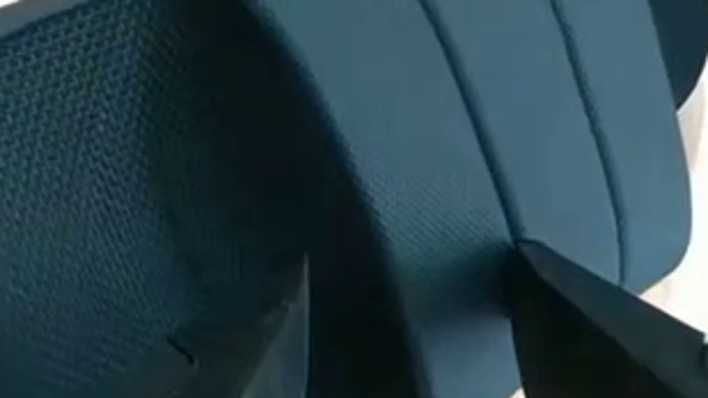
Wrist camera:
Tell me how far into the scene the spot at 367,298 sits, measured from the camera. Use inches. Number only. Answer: 4.2
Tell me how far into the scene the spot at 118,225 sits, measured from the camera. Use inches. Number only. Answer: 4.0
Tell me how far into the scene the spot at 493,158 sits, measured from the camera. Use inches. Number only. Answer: 4.4
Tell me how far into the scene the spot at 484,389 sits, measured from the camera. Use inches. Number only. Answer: 4.4
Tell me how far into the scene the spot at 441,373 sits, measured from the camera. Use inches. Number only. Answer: 4.2
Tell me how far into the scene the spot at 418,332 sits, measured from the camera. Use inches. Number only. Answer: 4.1
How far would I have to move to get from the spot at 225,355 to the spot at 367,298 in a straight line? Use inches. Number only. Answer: 1.5
